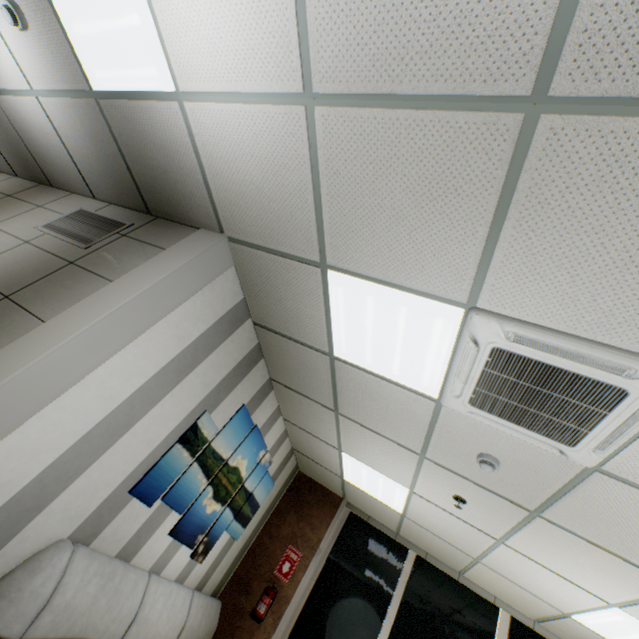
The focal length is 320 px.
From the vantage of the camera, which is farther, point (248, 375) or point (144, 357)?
point (248, 375)

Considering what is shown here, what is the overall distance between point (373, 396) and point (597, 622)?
3570 mm

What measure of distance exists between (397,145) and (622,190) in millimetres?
891

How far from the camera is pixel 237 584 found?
16.4ft

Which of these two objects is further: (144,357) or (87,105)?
(87,105)

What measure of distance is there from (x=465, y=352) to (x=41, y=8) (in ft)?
12.1

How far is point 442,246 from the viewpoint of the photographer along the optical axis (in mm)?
1706

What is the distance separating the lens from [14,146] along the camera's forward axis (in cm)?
387

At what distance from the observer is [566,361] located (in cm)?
168

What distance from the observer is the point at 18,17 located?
2314 millimetres

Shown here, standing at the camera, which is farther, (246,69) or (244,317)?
(244,317)

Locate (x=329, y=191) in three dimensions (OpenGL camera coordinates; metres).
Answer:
(0.06, 0.75, -1.87)

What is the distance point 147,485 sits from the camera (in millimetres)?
2855

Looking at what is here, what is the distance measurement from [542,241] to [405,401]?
1750mm

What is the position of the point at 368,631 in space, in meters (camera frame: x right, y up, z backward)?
(0.71, -4.51, -4.62)

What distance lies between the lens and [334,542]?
17.8 feet

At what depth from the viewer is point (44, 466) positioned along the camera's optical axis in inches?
81.2

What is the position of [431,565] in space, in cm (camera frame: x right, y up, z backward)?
(179, -393, -510)

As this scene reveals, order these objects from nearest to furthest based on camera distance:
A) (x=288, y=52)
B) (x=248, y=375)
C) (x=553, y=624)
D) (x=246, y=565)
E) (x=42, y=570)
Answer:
(x=288, y=52) < (x=42, y=570) < (x=248, y=375) < (x=553, y=624) < (x=246, y=565)

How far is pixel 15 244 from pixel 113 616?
3.39 m

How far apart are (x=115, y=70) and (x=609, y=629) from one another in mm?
6826

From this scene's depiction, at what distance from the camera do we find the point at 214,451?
356 cm

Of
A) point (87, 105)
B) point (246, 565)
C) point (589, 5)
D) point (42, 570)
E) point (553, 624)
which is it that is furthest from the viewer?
point (246, 565)
